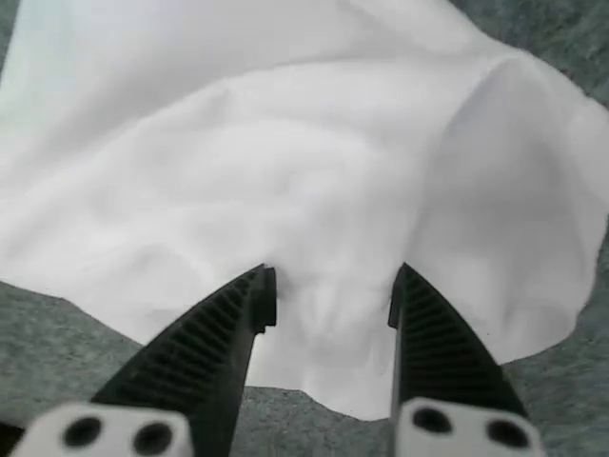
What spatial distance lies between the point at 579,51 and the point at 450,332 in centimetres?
8.3

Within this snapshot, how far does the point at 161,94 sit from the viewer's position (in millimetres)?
128

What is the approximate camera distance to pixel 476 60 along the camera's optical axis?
0.113 metres

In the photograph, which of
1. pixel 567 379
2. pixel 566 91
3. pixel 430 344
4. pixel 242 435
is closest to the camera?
pixel 430 344

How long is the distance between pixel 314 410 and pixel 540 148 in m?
0.164

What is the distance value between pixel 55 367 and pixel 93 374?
2.0cm

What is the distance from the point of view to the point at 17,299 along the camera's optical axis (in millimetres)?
198

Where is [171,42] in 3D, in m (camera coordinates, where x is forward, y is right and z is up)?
(0.119, -0.035, 0.050)

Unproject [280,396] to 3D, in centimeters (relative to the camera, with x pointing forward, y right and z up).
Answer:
(21.8, -1.0, -8.6)

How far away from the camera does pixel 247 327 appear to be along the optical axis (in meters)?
0.112

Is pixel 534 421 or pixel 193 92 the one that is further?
pixel 534 421

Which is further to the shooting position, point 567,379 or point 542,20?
point 567,379

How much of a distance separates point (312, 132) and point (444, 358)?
0.072 meters

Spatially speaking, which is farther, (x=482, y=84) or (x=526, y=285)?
(x=526, y=285)

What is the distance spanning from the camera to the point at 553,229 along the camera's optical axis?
0.140 metres

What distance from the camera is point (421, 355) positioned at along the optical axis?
9.3 centimetres

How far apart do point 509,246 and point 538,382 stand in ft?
0.277

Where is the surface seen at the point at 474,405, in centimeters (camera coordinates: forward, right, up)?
(7.9, 3.2, -3.3)

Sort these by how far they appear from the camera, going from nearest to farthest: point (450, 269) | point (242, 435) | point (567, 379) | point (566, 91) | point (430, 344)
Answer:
point (430, 344) → point (566, 91) → point (450, 269) → point (567, 379) → point (242, 435)

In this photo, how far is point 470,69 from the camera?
0.114 m

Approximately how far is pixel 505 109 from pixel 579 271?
66mm

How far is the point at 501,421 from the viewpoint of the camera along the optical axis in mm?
74

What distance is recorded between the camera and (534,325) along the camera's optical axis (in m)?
0.157
